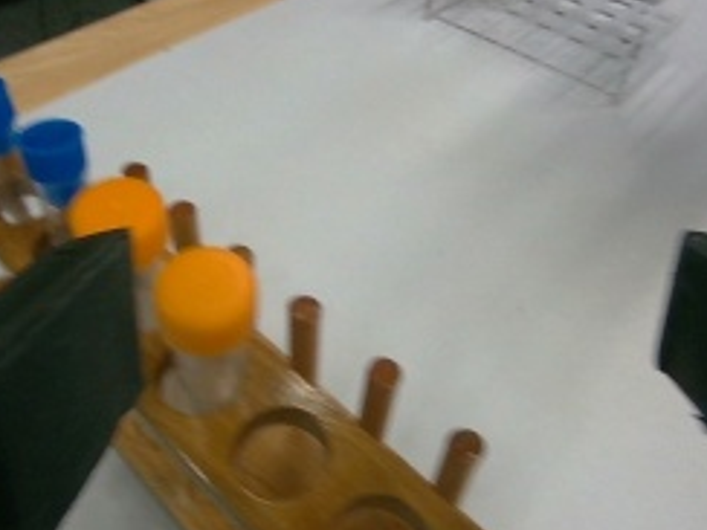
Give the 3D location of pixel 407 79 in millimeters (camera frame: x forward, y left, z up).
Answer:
(403, -34, 120)

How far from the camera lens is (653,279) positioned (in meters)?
0.30

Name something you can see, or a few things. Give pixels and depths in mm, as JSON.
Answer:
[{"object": "wooden rack", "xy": [308, 473], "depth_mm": 148}]

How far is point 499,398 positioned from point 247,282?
15.8 cm

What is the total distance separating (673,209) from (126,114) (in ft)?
1.02

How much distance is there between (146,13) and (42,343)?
1.578 ft

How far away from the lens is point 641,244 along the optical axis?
1.043 ft

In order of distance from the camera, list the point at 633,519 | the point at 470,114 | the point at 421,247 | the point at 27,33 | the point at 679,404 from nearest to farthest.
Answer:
the point at 633,519, the point at 679,404, the point at 421,247, the point at 470,114, the point at 27,33

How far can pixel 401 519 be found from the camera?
141 millimetres

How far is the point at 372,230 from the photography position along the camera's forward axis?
1.025 feet

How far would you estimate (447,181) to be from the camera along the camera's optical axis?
34.0 cm

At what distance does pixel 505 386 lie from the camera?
0.849 ft

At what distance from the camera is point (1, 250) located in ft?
0.59

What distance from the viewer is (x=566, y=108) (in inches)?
15.43

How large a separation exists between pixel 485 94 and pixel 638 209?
122 mm

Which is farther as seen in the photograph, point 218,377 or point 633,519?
point 633,519

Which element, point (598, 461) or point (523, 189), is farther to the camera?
point (523, 189)

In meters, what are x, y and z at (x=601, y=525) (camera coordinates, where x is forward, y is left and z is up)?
(0.224, -0.087, -0.091)
